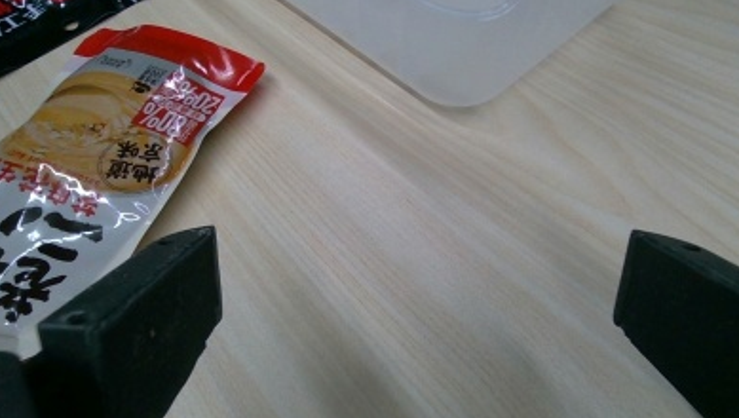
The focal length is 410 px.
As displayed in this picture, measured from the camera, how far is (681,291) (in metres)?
0.07

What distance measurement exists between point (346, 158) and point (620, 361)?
0.375 feet

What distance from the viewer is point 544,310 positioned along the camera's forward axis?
0.13 m

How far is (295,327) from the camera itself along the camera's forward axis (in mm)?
130

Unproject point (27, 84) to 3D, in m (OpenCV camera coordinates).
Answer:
(-0.161, -0.059, 0.195)

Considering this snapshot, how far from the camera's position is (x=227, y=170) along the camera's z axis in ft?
0.54

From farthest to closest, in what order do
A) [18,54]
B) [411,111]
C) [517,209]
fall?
[18,54] → [411,111] → [517,209]

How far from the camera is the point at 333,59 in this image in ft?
0.64

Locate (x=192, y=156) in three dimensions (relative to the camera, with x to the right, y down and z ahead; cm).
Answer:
(-6.7, -2.0, 15.7)

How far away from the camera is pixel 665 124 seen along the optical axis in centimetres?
16.7

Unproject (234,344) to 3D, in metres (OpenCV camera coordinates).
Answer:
(-0.042, 0.042, 0.128)

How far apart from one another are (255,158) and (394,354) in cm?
9.3

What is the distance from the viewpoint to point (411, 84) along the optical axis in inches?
6.81

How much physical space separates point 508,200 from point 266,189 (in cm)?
9.0

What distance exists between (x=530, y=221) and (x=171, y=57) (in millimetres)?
157

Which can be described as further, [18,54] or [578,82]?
[18,54]

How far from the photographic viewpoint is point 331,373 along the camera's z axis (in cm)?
12.2

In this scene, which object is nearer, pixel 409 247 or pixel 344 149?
pixel 409 247

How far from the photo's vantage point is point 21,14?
220mm

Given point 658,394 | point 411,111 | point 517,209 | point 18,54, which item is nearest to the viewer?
point 658,394

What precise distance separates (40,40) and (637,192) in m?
0.28

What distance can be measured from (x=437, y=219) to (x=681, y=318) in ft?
0.27
